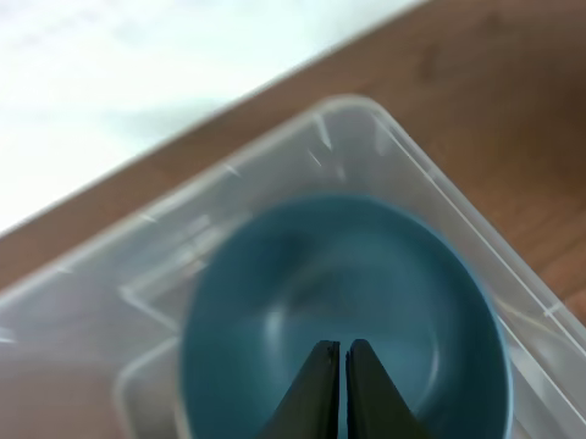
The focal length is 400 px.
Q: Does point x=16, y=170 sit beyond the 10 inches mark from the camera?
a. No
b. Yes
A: b.
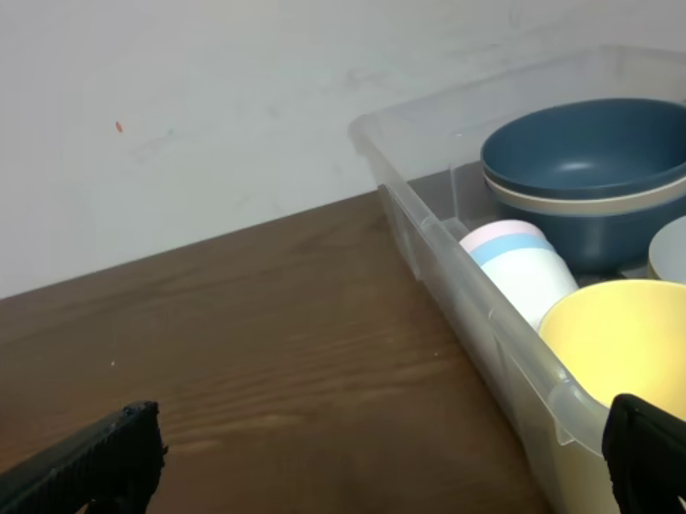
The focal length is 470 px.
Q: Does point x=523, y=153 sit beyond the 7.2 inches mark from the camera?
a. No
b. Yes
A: b.
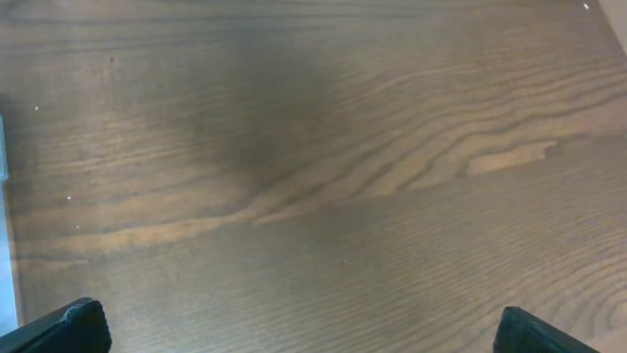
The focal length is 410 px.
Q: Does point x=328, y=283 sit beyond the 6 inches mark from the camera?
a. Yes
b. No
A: a.
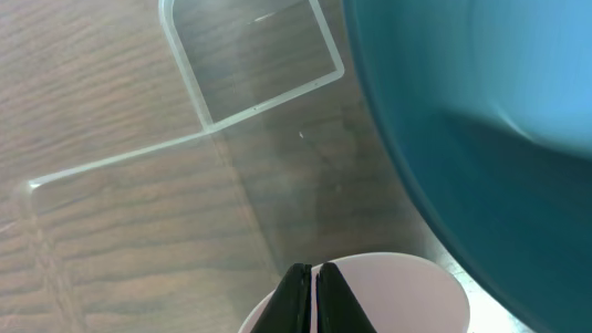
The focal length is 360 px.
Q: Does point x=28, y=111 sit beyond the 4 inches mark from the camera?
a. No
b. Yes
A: b.
